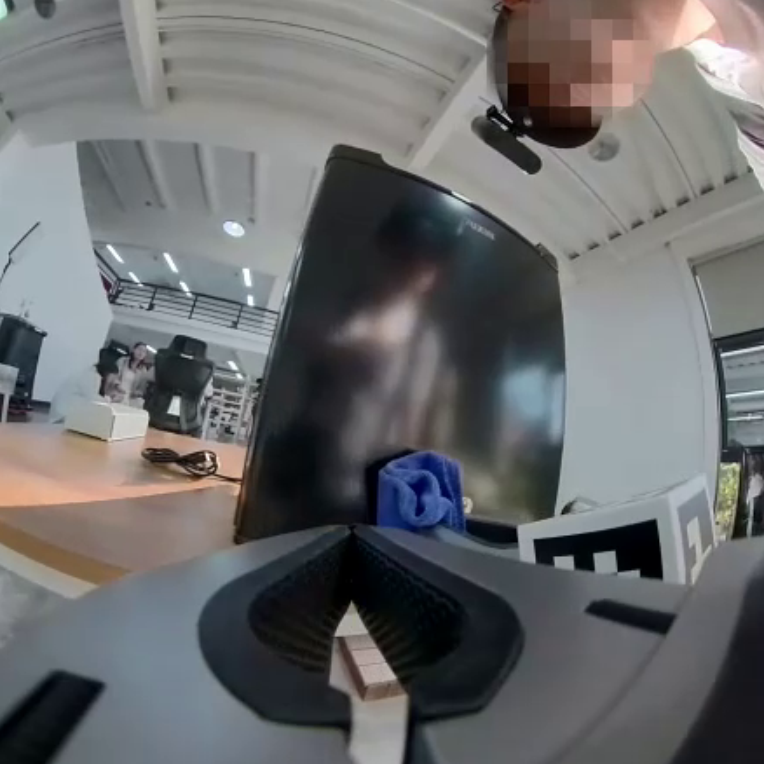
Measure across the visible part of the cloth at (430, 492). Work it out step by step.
Real span ≈ 7.6 cm
Edges: (377, 492), (463, 492)
Span in pixels = 463 − 377 = 86 px
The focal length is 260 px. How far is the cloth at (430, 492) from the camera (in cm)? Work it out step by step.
Distance = focal length × real span ÷ span in pixels = 260 × 7.6 ÷ 86 = 23.0 cm
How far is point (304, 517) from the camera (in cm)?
21.7
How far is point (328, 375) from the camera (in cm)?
23.3
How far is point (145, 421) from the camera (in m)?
0.74
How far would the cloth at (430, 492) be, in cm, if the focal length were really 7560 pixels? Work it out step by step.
Distance = focal length × real span ÷ span in pixels = 7560 × 7.6 ÷ 86 = 668.1 cm
